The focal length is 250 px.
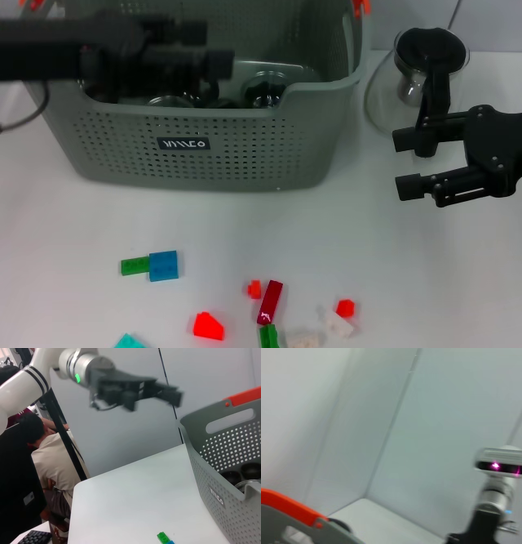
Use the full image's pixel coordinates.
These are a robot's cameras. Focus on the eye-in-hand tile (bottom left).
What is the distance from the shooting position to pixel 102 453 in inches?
37.50

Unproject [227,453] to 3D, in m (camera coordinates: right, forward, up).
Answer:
(0.222, 0.585, -0.014)

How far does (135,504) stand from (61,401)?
1.525ft

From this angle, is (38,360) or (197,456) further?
(38,360)

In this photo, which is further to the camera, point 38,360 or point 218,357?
point 218,357

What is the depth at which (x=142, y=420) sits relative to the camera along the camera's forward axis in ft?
3.007

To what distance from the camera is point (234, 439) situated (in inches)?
22.67

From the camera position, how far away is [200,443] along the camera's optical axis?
56.0cm

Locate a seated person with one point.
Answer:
(44,454)

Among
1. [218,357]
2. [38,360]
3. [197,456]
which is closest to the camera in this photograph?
[197,456]

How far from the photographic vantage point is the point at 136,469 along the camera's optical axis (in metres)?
0.794

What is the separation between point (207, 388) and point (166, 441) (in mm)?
241

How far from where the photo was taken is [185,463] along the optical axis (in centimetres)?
72.8

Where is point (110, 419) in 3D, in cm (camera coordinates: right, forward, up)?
(-8.3, 90.4, 10.2)

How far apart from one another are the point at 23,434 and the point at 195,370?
64.0 centimetres

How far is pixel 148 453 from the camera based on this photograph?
969 mm

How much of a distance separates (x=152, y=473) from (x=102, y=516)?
0.661 feet

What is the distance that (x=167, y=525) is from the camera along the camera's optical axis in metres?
0.520
